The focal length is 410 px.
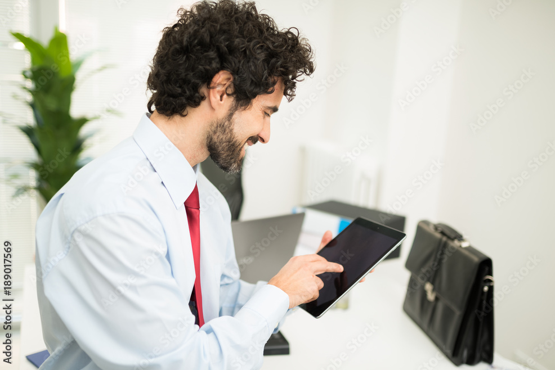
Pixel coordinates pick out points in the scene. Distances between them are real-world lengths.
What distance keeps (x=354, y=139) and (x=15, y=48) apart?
89.6 inches

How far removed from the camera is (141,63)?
290cm

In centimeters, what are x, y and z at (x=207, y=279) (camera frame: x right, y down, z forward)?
(-18, 25, 105)

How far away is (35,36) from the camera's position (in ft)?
8.76

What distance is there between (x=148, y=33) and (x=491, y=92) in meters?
2.24

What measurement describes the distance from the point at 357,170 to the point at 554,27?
1.25 m

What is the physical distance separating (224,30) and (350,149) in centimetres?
195

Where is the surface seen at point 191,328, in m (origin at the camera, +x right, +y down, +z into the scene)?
(-0.17, 0.27, 0.78)

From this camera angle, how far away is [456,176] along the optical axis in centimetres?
213

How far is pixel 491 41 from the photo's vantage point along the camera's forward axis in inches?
73.8

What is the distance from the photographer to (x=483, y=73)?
75.8 inches

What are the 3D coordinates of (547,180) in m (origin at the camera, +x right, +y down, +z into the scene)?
(1.12, -0.02, 1.68)

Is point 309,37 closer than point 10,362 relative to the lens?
No

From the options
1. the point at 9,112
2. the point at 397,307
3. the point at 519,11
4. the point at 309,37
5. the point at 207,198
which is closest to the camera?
the point at 207,198

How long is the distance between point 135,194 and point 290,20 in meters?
2.63

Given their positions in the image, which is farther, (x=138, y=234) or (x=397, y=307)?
(x=397, y=307)

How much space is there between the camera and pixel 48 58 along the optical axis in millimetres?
2221

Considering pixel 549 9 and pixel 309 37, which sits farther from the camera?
pixel 309 37

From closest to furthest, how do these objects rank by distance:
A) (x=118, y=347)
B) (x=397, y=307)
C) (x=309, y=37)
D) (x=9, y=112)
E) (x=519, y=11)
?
(x=118, y=347) → (x=397, y=307) → (x=519, y=11) → (x=9, y=112) → (x=309, y=37)

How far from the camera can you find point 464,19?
2.02 metres

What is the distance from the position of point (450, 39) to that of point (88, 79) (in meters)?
2.30

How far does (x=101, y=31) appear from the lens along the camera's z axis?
2756 mm

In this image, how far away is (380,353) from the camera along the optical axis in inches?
47.3
